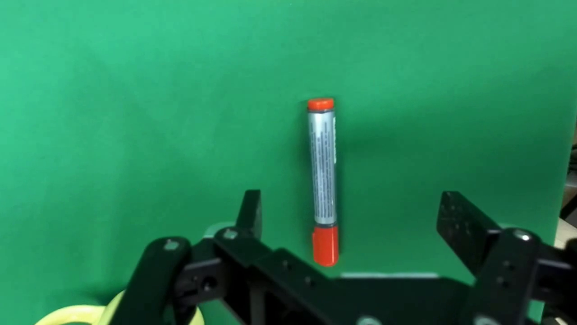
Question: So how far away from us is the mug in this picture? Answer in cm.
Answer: 26.4 centimeters

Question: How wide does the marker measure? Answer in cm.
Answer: 1.5 centimeters

